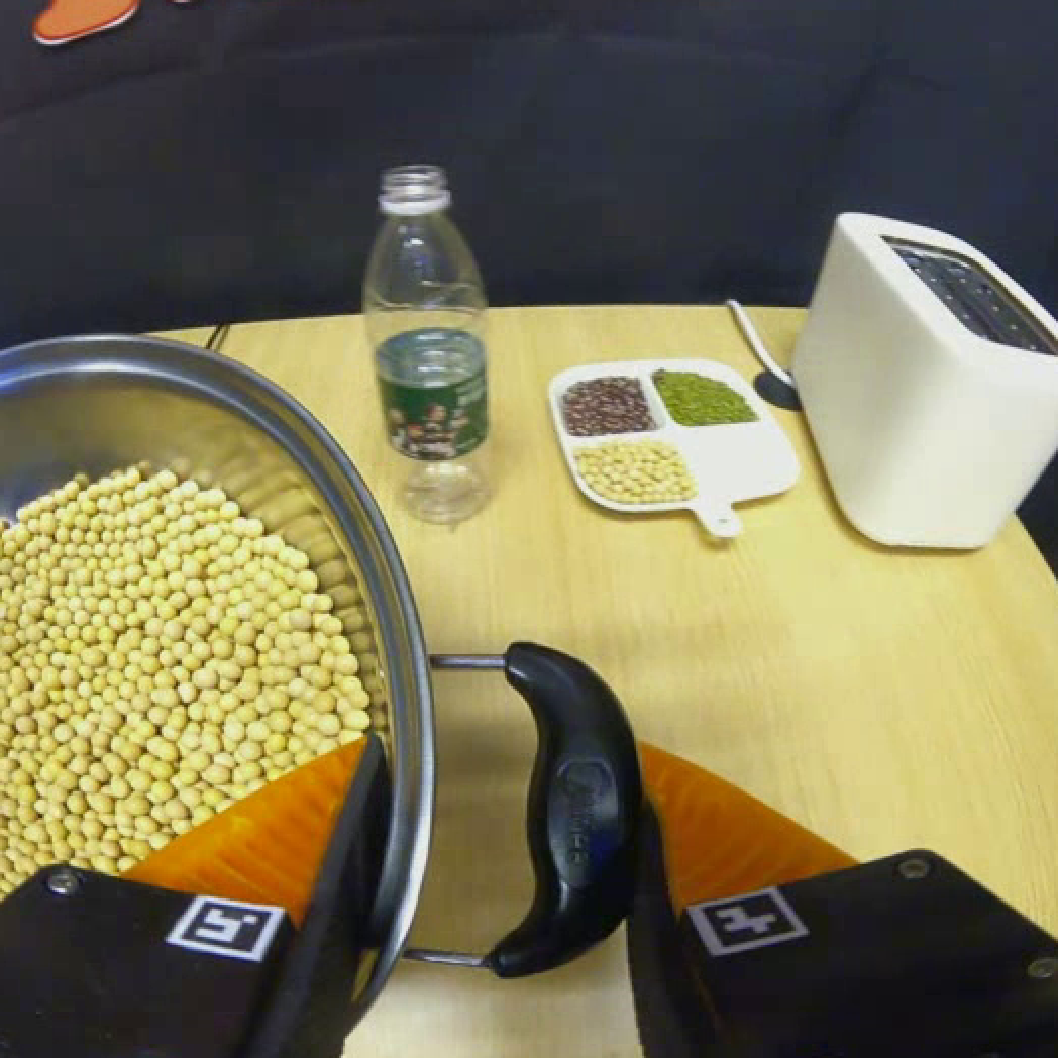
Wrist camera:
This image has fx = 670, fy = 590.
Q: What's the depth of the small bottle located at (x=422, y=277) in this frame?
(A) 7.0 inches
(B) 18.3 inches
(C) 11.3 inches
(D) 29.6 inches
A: (C) 11.3 inches
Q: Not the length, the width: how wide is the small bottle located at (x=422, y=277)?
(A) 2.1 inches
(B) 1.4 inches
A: (A) 2.1 inches
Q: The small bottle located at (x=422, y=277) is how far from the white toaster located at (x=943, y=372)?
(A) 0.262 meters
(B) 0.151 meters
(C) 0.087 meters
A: (A) 0.262 meters
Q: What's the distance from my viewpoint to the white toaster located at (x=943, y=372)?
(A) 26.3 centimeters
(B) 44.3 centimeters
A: (A) 26.3 centimeters
